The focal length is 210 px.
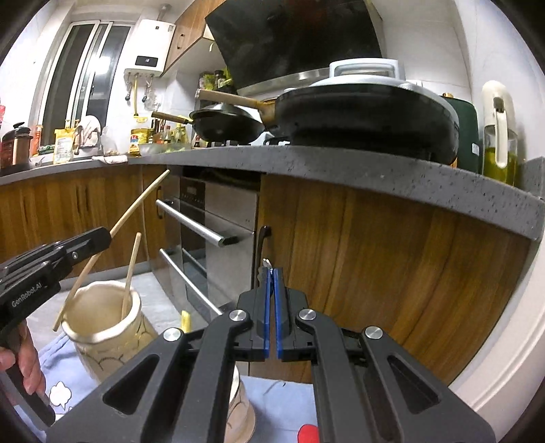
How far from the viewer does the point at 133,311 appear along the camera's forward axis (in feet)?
0.421

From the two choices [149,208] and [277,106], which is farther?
[149,208]

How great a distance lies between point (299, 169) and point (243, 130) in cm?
71.4

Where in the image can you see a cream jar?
[102,327]

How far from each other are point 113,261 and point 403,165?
58.24 inches

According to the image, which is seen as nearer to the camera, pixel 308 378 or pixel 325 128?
pixel 325 128

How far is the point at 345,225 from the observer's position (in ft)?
0.890

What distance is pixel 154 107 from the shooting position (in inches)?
54.33

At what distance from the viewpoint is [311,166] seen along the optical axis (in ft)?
0.865

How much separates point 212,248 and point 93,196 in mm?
955

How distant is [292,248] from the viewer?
0.346 m

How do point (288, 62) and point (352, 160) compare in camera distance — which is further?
point (288, 62)

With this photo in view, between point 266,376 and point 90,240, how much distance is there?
0.542 metres

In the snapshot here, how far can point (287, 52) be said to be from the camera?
0.746m

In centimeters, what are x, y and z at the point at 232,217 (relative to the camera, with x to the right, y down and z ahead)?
(-8.2, -1.3, 45.1)

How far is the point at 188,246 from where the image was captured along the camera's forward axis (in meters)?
0.659

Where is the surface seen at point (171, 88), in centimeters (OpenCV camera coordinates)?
(-80.2, -109.6, 130.6)

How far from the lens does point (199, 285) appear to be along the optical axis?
646mm
